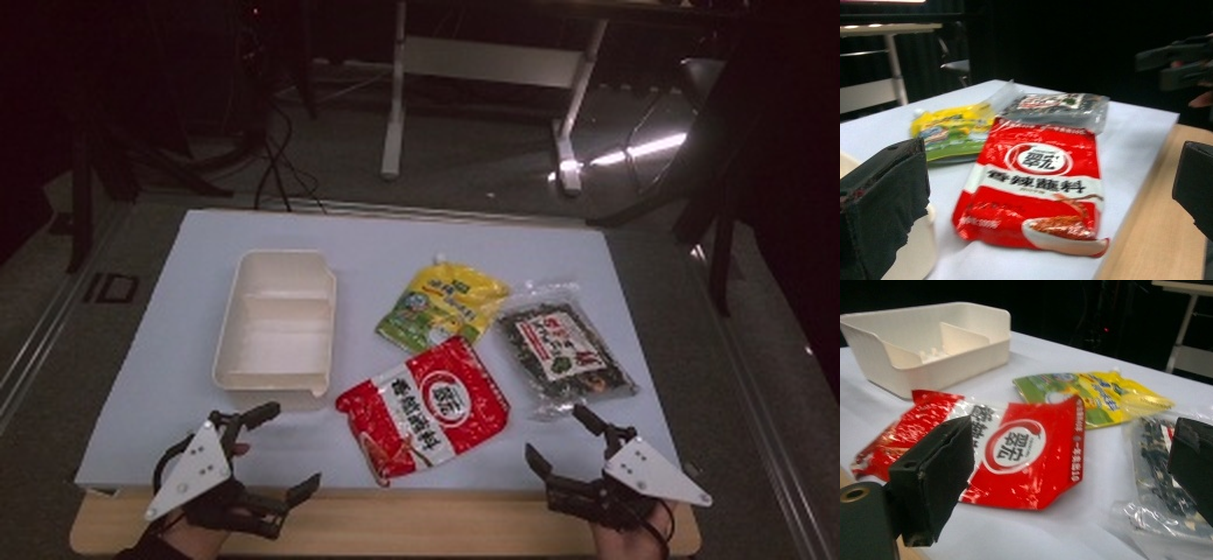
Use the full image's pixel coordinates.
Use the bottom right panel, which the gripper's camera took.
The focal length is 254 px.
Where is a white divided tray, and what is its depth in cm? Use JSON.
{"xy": [930, 337], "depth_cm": 47.0}
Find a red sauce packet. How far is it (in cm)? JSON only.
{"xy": [998, 449], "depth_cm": 26.5}
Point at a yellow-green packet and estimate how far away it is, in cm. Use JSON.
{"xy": [1096, 397], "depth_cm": 35.7}
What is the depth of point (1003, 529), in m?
0.20
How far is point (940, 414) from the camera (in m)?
0.29
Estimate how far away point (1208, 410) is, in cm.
37.6
